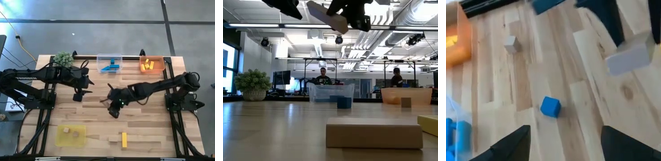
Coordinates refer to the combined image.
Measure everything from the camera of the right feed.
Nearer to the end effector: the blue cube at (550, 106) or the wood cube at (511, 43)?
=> the blue cube
